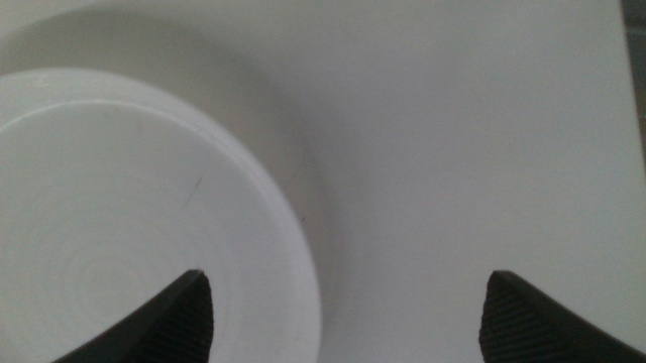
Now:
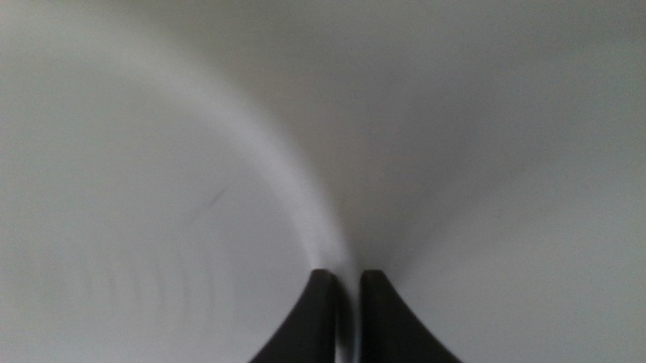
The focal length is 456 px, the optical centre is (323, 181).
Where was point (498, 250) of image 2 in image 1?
[417, 202]
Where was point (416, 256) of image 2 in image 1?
[362, 210]
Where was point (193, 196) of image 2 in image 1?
[205, 170]
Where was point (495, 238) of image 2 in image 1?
[414, 193]
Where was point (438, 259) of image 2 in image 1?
[377, 211]
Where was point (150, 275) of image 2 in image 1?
[174, 231]
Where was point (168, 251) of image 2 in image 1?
[187, 212]
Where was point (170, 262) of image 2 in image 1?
[188, 220]
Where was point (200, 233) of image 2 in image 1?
[210, 197]
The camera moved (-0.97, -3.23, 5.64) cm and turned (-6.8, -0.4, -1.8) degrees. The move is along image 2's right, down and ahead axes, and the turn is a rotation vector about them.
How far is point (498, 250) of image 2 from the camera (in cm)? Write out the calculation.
Same point in image 1: (417, 202)
Lens distortion: small
Corrected for the turn = (417, 202) rotated by (6.8, 0.4, 1.8) degrees = (421, 151)
Shift in y = 151 − 250 = -99 px
Pixels from centre = 151 − 181 = -30 px
Depth = (focal length × move down − pixels from centre × move ahead) ÷ shift = (456 × (-3.23) − (-30) × 5.64) ÷ (-99) = (-1472.88 − (-169.2)) ÷ (-99) = -1303.68 ÷ (-99) = 13.2 cm
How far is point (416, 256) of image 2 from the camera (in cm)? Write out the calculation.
Same point in image 1: (362, 210)
Lens distortion: small
Corrected for the turn = (362, 210) rotated by (6.8, 0.4, 1.8) degrees = (365, 157)
Shift in y = 157 − 256 = -99 px
Pixels from centre = 157 − 181 = -24 px
Depth = (focal length × move down − pixels from centre × move ahead) ÷ shift = (456 × (-3.23) − (-24) × 5.64) ÷ (-99) = (-1472.88 − (-135.36)) ÷ (-99) = -1337.52 ÷ (-99) = 13.5 cm
